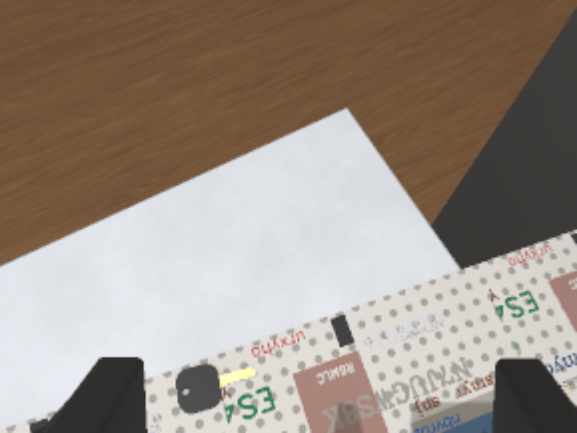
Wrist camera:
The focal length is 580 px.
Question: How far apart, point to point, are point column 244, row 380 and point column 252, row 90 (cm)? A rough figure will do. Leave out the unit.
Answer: 124

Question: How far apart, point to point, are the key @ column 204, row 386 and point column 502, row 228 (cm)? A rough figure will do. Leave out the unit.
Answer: 65

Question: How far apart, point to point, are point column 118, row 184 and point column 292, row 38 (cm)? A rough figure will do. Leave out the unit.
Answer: 63

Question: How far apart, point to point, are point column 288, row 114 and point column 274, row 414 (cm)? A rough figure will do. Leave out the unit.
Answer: 121

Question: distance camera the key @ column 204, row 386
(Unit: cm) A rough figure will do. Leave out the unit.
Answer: 38

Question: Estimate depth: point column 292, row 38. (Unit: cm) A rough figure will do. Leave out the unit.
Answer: 162

